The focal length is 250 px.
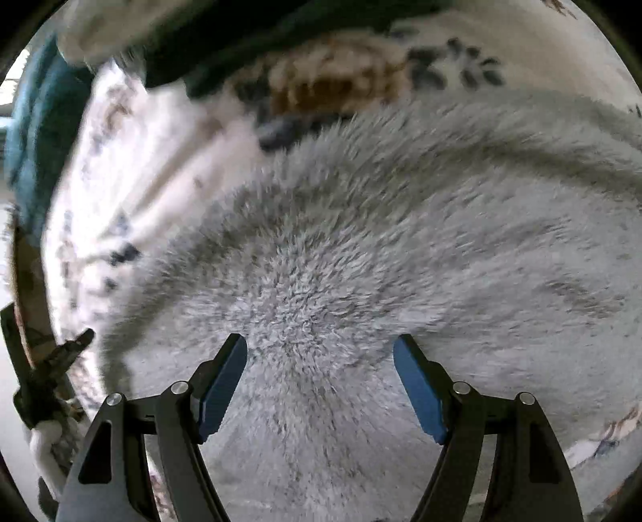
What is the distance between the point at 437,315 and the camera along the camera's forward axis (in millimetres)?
99

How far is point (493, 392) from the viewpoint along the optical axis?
0.281 feet

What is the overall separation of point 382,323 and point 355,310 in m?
0.014

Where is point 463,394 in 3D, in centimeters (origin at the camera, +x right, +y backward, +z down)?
(4.6, -6.6, 3.9)

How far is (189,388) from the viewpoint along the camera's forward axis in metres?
0.070

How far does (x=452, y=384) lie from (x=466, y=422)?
0.019 metres

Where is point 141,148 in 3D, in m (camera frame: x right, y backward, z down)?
(-0.110, -0.100, -0.078)

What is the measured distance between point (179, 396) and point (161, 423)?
0.014 meters

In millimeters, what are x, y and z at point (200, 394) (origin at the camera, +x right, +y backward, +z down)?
(-42, -69, 40)

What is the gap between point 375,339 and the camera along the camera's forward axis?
4.24 inches

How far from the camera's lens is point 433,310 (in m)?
0.099

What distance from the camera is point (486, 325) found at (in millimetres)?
92

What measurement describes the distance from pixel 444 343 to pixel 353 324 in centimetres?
4.3

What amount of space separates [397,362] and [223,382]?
0.251 ft

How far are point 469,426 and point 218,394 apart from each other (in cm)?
8.5

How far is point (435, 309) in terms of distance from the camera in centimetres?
9.9

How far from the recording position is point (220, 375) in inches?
3.23

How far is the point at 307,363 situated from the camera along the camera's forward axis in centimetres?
11.7
